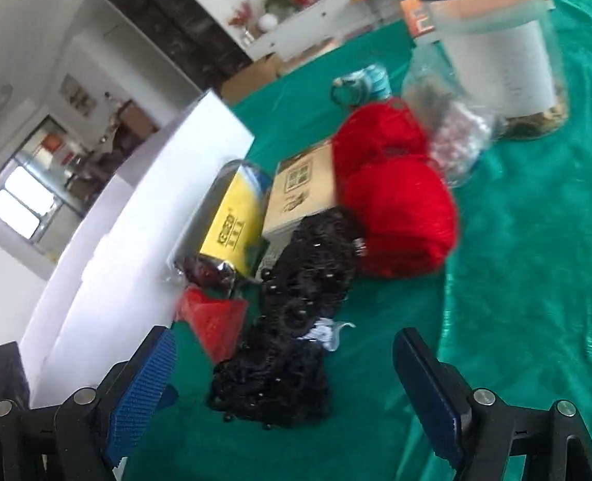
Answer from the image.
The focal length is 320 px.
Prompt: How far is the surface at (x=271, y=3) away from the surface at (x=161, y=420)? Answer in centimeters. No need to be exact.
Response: About 315 cm.

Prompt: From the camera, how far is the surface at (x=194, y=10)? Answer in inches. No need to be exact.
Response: About 96 in.

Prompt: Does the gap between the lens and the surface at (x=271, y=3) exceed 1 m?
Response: Yes.

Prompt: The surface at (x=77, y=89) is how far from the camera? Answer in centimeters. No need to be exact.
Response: About 346 cm.

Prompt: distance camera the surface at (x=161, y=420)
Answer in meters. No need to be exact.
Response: About 0.21 m.

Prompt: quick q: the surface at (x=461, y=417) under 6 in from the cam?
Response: Yes.

